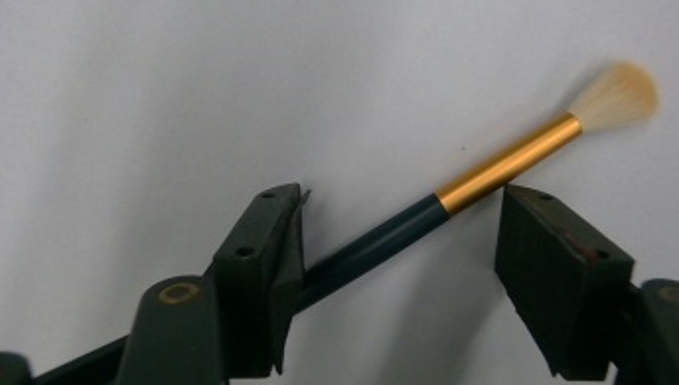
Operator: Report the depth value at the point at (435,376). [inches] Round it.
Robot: 4 in
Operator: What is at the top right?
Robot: Soft, pale brush bristles
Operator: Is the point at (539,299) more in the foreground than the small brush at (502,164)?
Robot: yes
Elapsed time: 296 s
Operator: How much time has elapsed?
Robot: 296 seconds have elapsed.
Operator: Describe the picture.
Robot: A makeup-style brush with a dark handle, gold ferrule and pale bristles lies diagonally on a whitish surface, between the black jaws of a gripper.
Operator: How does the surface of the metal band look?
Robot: It is smooth and shiny, with a golden sheen.
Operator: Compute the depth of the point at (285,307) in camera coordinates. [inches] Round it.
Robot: 3 in
